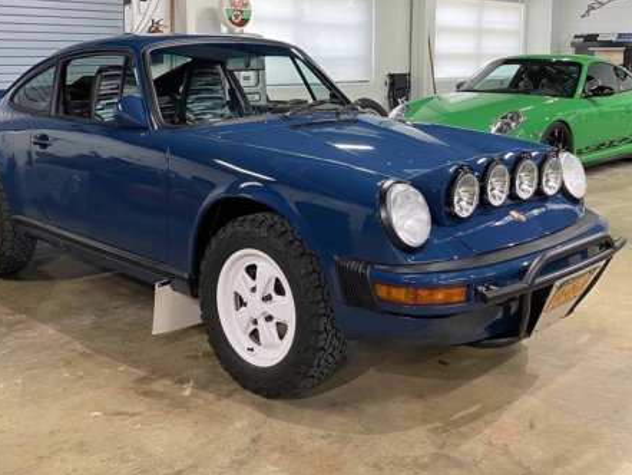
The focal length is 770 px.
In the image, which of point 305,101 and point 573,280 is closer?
point 573,280

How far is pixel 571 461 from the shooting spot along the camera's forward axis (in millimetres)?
2303

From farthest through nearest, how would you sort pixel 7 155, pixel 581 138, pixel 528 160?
pixel 581 138 > pixel 7 155 > pixel 528 160

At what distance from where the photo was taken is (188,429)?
2551 mm

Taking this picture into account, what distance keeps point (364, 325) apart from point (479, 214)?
0.54m

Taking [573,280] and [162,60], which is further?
[162,60]

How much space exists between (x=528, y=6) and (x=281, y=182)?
11980 millimetres

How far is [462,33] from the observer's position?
12.1 metres

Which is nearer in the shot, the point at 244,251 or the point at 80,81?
the point at 244,251

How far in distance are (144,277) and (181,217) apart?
1.35 feet

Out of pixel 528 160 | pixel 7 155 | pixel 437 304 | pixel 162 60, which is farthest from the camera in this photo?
pixel 7 155

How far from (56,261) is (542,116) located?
4215 mm

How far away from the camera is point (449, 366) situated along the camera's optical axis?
3.00m

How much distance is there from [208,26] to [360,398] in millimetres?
5998

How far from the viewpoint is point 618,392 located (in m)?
2.77

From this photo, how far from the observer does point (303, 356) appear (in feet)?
8.32

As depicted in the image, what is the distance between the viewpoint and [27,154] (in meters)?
3.72

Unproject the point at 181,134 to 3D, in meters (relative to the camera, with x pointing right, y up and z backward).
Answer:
(-0.51, 0.39, -2.95)

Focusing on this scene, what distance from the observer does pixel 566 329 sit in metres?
3.39

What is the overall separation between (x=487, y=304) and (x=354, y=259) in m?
0.42

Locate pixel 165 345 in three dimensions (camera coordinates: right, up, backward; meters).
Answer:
(-0.63, -0.45, -3.29)

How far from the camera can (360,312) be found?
2.40 metres

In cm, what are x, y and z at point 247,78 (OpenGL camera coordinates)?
(-31, 72, -349)
